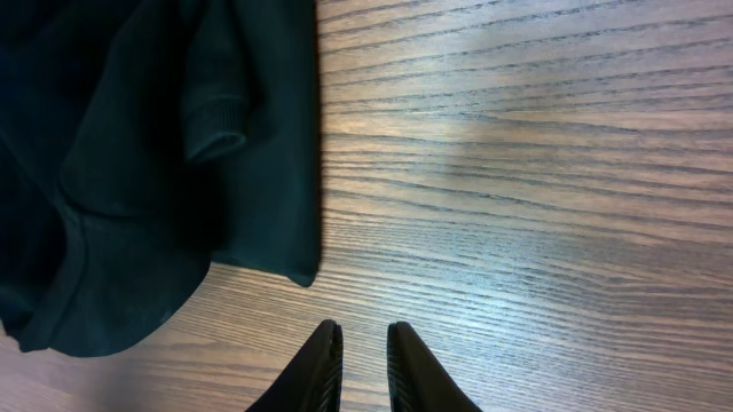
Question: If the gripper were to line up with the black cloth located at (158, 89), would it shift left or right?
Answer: left

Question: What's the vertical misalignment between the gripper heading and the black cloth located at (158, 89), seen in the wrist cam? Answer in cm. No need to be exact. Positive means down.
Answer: -5

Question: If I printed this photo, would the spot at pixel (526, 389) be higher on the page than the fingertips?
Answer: no

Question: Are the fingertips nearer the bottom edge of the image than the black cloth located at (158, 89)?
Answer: yes

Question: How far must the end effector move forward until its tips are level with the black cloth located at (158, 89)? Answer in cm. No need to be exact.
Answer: 12

